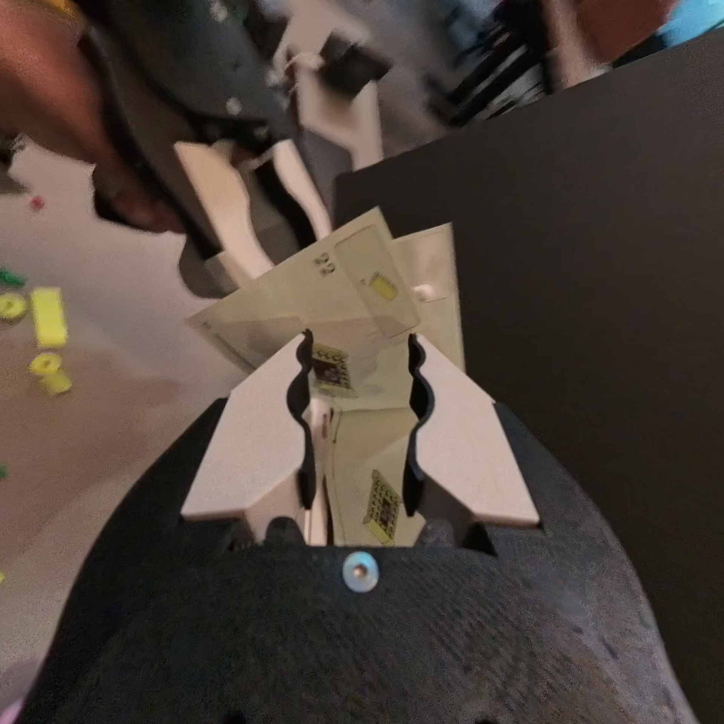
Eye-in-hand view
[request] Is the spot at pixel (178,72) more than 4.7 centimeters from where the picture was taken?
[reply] yes
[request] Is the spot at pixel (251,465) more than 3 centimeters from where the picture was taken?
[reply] yes
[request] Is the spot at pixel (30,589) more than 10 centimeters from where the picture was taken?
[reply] yes
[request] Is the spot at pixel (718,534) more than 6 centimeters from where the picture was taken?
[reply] yes
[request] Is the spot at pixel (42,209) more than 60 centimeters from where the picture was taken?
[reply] no
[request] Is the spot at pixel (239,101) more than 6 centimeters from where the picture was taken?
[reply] yes
